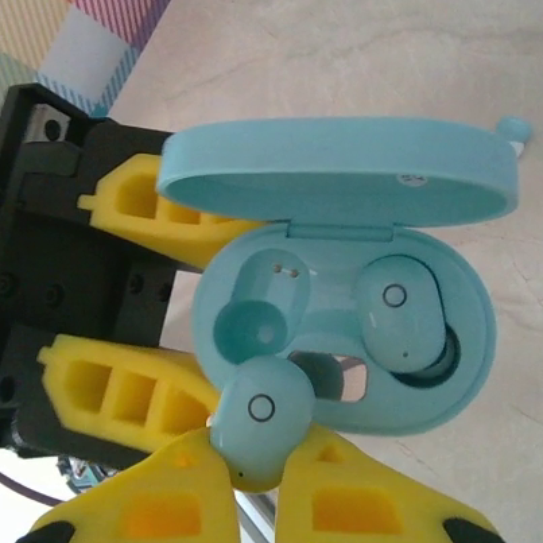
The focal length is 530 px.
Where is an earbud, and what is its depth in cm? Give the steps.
Pixel: (402, 315)
Edges: (391, 256), (410, 372)
Size in pixels = √((410 - 391)² + (372 - 256)²) = 118 px
True size ≈ 2.1 cm
Depth = focal length · true size / size in pixels = 530 · 2.1 / 118 = 9.4 cm
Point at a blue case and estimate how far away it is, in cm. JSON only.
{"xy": [344, 186], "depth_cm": 9.5}
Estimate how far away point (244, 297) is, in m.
0.110
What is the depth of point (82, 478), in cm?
49.9
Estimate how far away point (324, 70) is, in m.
0.454
